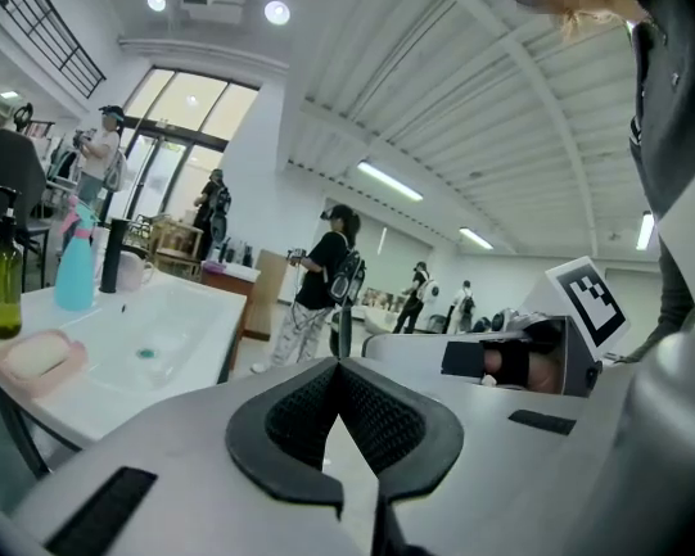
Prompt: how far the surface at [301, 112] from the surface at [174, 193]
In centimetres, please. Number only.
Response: 334.5

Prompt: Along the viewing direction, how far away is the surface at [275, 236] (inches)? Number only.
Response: 149.1

